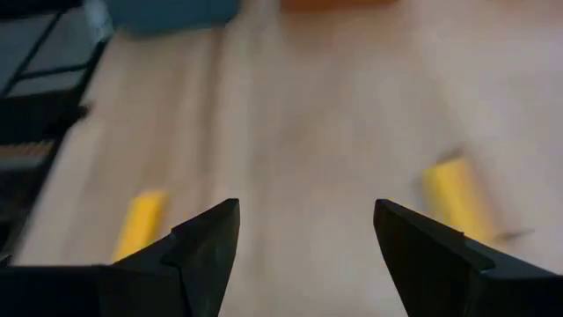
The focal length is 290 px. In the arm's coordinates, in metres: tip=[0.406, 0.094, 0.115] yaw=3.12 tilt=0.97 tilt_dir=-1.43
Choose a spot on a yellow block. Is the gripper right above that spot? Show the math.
Yellow block: pixel (139, 228)
Where the gripper would land: (333, 275)
Offset right in the image ≈ -0.155 m
Offset up in the image ≈ 0.038 m
Image right, in the arm's axes = (cos(yaw), sin(yaw)) = (cos(3.12), sin(3.12)) = (-1.000, 0.022)
Image up, in the arm's axes = (-sin(yaw), cos(yaw)) = (-0.022, -1.000)
Move = offset right · image right + offset up · image up = -0.155 · (-1.000, 0.022) + 0.038 · (-0.022, -1.000) = (0.154, -0.041) m
Goal = tip + move = (0.406, 0.094) + (0.154, -0.041) = (0.560, 0.053) m
Length of the move = √(0.154² + (-0.041)²) = 0.159 m
Lined up (within 0.02 m)? 0.159 ≥ 0.02, so no
